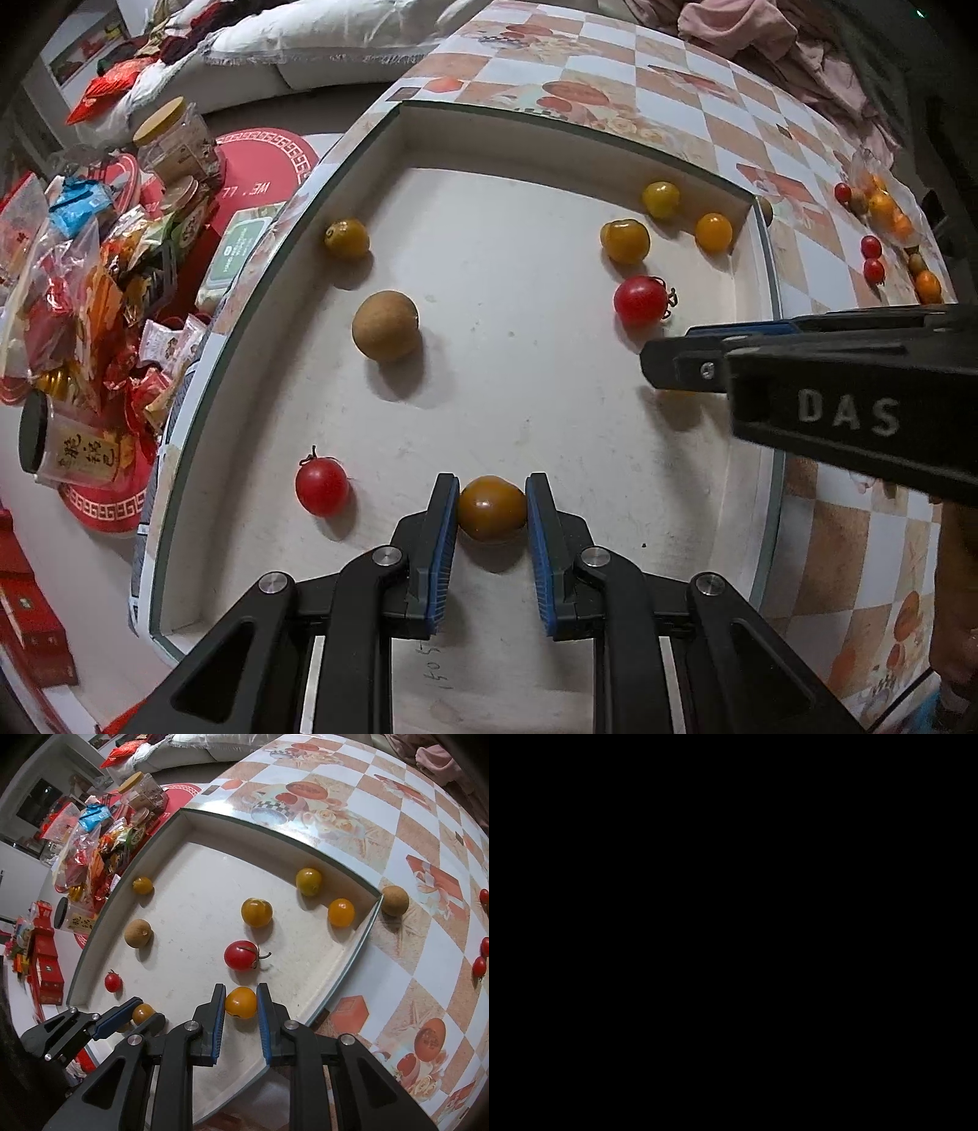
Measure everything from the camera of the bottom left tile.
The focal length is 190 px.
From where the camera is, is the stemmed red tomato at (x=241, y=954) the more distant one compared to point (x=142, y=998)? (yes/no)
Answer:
no
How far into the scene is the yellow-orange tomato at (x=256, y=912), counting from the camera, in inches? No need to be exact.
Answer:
5
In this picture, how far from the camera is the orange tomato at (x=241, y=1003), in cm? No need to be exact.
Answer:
12
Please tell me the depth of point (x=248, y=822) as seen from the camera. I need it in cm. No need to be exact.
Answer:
13
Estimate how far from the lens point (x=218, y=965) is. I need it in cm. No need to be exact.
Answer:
15
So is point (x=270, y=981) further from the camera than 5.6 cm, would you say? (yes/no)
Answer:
yes
